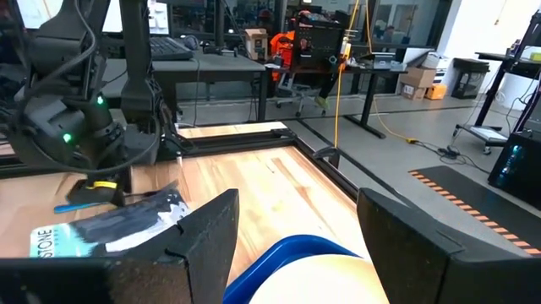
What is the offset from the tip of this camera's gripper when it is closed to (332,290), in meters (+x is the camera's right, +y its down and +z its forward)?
(0.064, 0.169, 0.256)

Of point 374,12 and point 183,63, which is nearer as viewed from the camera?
point 183,63

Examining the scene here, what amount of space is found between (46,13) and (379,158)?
3.470m

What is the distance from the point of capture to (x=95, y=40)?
1.130 ft

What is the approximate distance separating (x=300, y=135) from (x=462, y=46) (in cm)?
395.1

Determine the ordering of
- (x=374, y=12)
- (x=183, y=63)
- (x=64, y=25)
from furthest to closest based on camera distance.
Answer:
(x=374, y=12)
(x=183, y=63)
(x=64, y=25)

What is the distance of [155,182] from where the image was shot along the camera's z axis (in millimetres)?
565

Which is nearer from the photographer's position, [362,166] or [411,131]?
[362,166]

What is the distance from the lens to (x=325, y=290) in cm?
36.5

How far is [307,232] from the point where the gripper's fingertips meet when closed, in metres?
0.383

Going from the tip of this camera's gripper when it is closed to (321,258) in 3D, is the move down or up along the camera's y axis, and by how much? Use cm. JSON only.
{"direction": "down", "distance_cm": 13.1}

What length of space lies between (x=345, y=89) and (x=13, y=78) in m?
4.494

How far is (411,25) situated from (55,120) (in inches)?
218.96

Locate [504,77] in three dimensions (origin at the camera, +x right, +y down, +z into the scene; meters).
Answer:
(2.843, -0.936, 3.385)

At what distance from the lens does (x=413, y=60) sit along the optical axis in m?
5.069

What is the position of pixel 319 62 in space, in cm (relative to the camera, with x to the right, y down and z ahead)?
(38.7, -81.1, 246.0)

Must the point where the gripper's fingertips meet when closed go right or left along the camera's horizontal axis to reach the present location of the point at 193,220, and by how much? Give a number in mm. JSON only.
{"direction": "left", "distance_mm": 33}

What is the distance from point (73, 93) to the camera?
338 mm

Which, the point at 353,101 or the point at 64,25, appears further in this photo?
the point at 353,101

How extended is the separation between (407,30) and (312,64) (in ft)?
10.897

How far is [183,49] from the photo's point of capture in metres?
1.086

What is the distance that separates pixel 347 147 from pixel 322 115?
0.995m

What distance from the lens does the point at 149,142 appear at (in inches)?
17.33

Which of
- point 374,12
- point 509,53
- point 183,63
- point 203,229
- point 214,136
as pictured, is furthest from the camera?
point 374,12

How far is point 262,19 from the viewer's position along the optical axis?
11.063 ft

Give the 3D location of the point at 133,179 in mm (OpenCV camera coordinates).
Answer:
(-301, 58, 568)

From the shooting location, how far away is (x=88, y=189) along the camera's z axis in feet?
1.207
